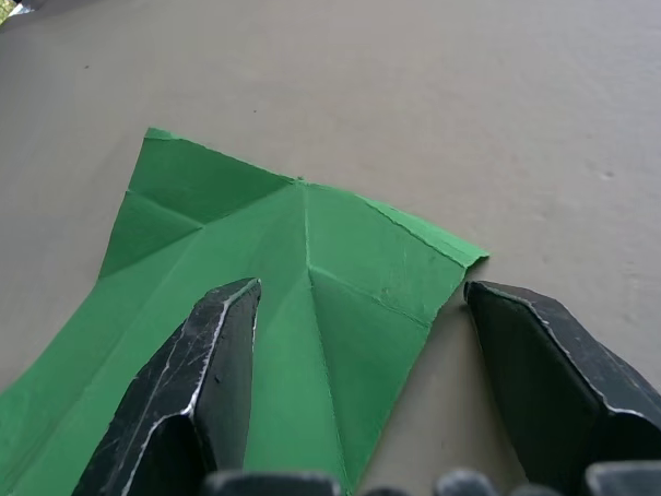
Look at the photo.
[INFO] the point at (541, 24) camera distance: 13.7 cm.
[INFO] camera range gap the point at (105, 268) over the point at (518, 339): 9.6 cm.
[INFO] distance from camera to the point at (530, 309): 8.0 cm.
[INFO] the point at (656, 110) vs the point at (386, 60) closest: The point at (656, 110).
[INFO] the point at (386, 60) distance from the point at (485, 323): 11.3 cm.
